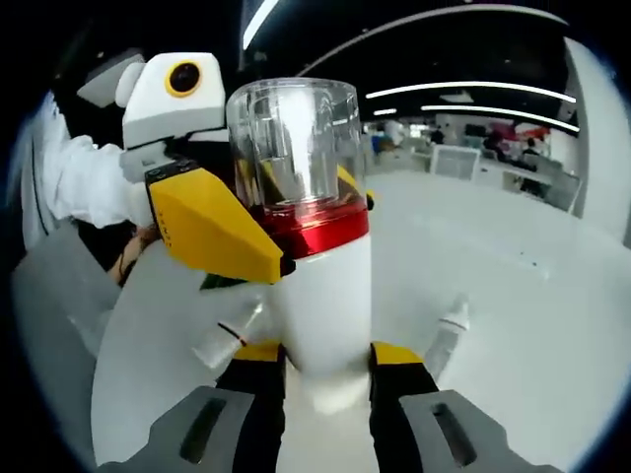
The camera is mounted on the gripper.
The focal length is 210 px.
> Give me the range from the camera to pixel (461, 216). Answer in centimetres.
Roughly 38.6 centimetres
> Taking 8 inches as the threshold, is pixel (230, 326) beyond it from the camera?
No
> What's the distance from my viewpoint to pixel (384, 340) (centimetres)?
Roughly 16.0 centimetres
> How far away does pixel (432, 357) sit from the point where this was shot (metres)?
Roughly 0.111 metres
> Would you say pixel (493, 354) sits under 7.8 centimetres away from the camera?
No
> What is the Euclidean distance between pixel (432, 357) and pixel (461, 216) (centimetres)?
Roughly 38.0 centimetres
